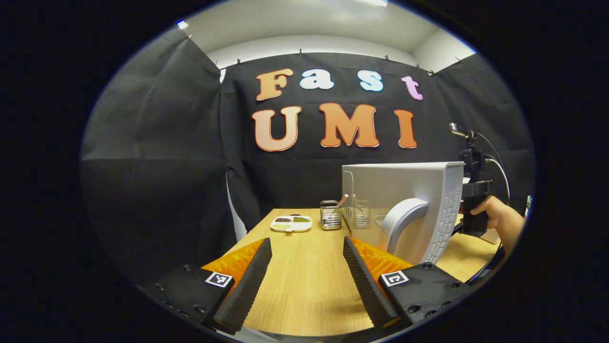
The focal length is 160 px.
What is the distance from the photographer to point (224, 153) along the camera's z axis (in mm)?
940

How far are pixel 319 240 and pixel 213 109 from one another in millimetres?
1092

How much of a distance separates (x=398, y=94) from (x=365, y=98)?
0.973 ft

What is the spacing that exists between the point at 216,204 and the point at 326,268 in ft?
2.584

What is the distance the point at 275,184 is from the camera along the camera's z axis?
0.958 m

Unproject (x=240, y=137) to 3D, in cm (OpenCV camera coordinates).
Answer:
(-44.2, -28.9, 97.3)

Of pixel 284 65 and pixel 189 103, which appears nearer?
pixel 189 103

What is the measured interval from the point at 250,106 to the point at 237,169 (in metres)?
0.508

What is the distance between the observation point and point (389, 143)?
2.759ft

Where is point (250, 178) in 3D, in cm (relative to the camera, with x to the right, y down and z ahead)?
(-36.9, 3.6, 102.0)

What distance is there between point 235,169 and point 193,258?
0.713m

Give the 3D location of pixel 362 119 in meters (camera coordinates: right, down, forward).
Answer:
(0.371, -0.388, 0.850)

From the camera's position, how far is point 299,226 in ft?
1.817

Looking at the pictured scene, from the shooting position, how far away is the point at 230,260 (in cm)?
9.1

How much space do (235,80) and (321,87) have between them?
684 mm

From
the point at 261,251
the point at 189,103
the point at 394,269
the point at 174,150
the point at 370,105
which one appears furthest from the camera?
the point at 370,105

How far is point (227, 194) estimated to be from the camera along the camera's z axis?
37.12 inches

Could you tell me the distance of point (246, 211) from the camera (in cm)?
101.9

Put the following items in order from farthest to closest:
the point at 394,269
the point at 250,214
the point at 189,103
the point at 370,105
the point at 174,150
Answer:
the point at 250,214 → the point at 370,105 → the point at 189,103 → the point at 174,150 → the point at 394,269

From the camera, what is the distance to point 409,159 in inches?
32.62

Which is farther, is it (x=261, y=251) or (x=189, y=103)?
(x=189, y=103)

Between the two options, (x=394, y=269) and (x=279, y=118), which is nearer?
(x=394, y=269)

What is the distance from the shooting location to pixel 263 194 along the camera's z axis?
1.012 m
